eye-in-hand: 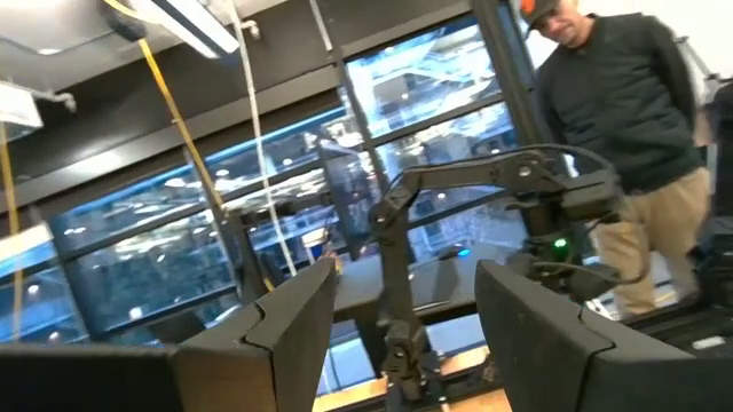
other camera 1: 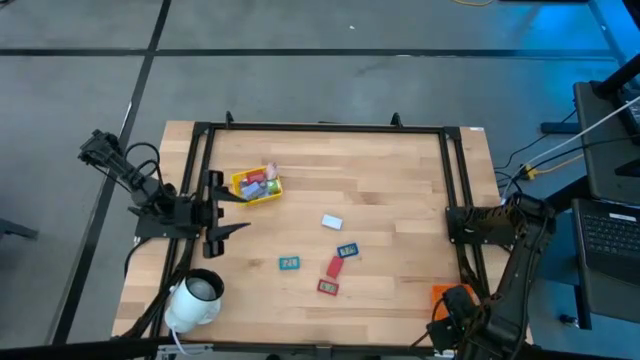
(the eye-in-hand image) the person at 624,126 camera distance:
132 cm
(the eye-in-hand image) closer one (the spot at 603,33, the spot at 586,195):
the spot at 586,195
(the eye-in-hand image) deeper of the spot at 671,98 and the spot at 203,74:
the spot at 203,74
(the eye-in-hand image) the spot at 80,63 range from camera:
302 cm
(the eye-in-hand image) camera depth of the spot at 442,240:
325 cm
